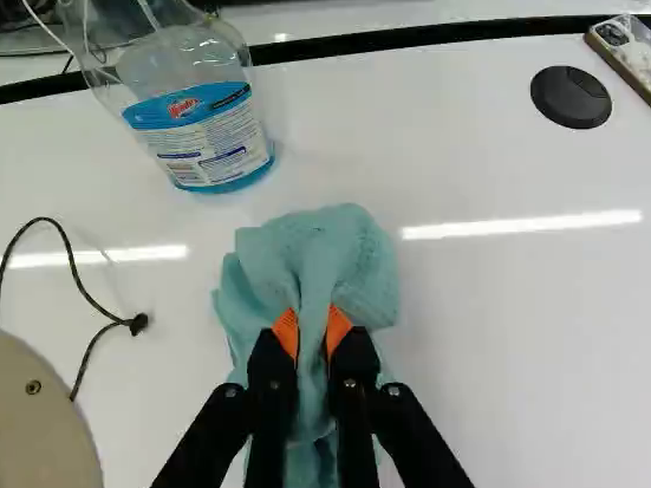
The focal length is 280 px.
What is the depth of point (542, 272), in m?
0.260
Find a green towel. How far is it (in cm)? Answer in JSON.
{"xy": [320, 260], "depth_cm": 15.4}
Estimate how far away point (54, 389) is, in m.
0.252
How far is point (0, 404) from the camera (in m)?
0.246
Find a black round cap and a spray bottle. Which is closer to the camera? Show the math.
Black round cap: at (572, 97), depth ≈ 30.6 cm
Spray bottle: at (204, 129), depth ≈ 21.8 cm
Compare the depths: 21.8 < 30.6
Closer: spray bottle
